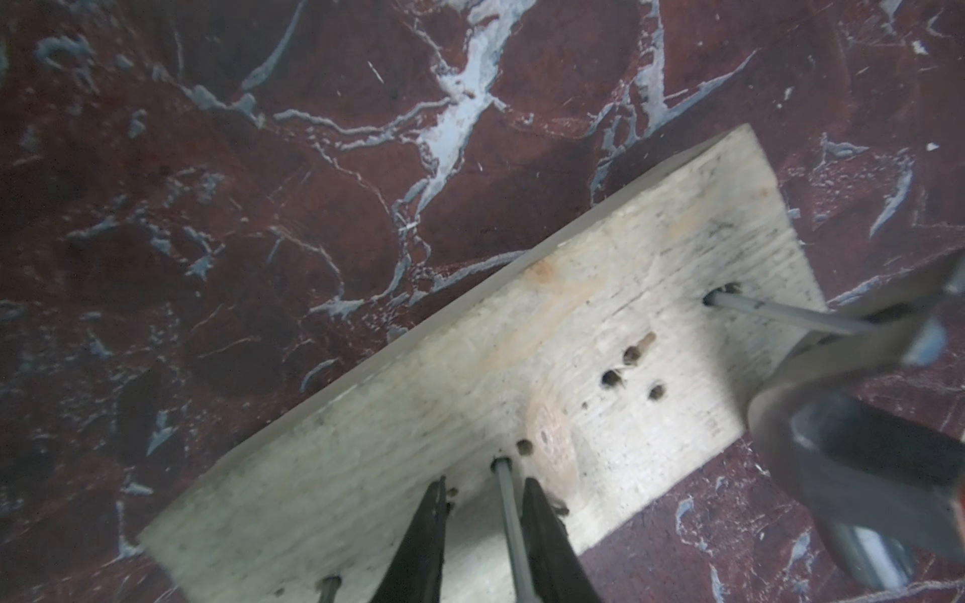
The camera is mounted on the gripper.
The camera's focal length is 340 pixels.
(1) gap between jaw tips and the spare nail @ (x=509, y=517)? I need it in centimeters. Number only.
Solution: 1.2
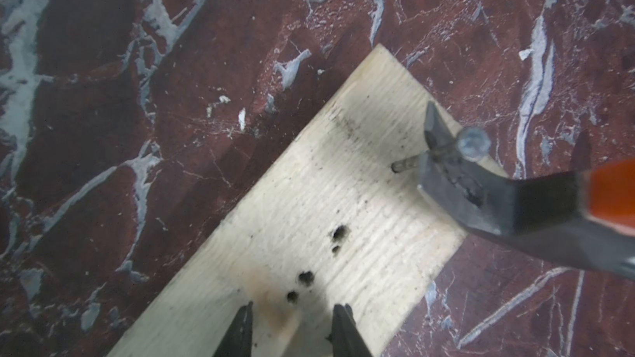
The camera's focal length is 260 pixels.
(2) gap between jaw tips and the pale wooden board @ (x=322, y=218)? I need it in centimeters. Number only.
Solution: 3.5
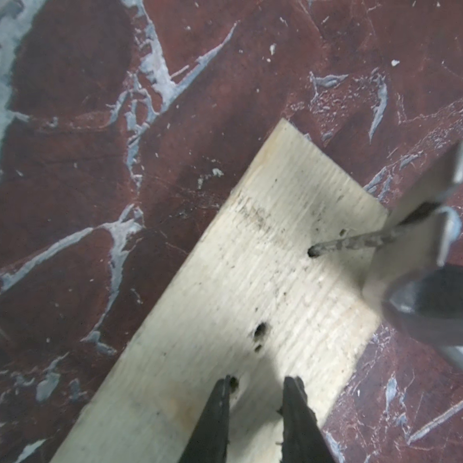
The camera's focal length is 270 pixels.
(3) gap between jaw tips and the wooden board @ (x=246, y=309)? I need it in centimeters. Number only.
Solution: 2.6
